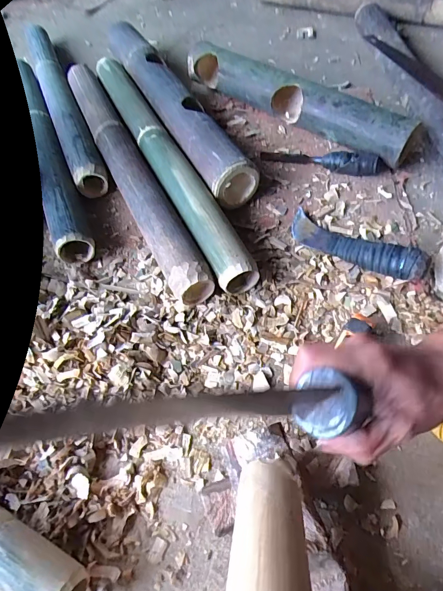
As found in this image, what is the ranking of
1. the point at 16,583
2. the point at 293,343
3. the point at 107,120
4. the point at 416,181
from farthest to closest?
the point at 107,120 → the point at 416,181 → the point at 293,343 → the point at 16,583

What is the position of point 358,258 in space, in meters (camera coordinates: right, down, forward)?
(0.194, -0.052, 0.516)

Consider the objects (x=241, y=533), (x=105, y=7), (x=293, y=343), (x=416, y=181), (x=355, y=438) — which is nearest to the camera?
(x=355, y=438)

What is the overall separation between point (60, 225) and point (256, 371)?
0.357 metres

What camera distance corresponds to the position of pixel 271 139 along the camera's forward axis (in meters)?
0.695

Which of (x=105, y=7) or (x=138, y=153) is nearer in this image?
(x=138, y=153)

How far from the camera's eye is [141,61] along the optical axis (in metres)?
0.767

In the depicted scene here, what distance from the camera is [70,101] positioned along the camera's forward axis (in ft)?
2.401

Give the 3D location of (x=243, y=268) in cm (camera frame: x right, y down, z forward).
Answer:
(2.9, -3.5, 47.8)

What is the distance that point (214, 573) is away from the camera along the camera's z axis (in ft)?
1.260

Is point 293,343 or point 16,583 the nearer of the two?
point 16,583

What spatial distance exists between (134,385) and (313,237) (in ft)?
1.102

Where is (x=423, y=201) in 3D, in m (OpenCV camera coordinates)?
(0.325, -0.152, 0.588)

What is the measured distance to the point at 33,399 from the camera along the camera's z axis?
44.8cm

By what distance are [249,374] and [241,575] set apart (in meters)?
0.266

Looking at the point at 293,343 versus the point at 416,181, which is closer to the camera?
the point at 293,343

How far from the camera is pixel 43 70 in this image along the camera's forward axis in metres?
0.798

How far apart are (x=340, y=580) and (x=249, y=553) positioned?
16.0 centimetres

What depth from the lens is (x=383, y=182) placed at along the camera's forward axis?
605mm

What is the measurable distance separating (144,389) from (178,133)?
0.440m

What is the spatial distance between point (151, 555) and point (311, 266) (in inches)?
16.09

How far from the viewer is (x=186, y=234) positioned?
20.73 inches

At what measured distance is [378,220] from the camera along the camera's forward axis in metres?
0.567
